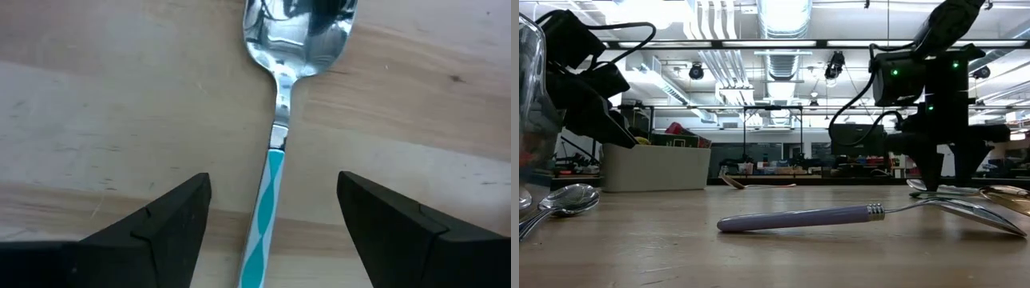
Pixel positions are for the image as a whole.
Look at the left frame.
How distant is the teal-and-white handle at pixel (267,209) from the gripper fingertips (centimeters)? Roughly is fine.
1 centimeter
